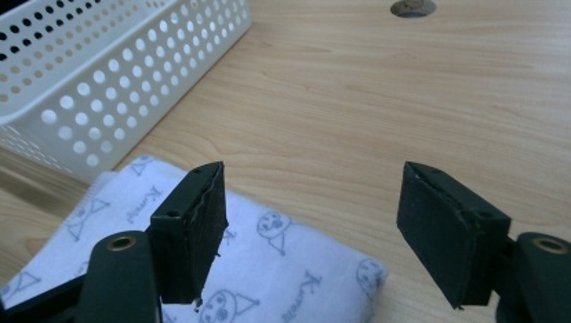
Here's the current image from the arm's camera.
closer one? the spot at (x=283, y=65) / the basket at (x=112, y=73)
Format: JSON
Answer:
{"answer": "basket at (x=112, y=73)"}
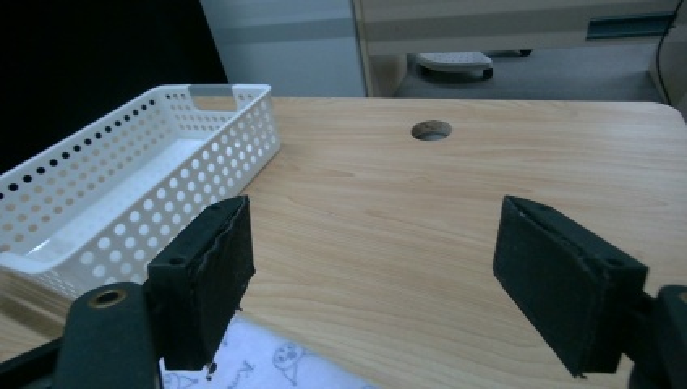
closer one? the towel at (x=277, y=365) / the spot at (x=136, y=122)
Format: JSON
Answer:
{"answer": "towel at (x=277, y=365)"}
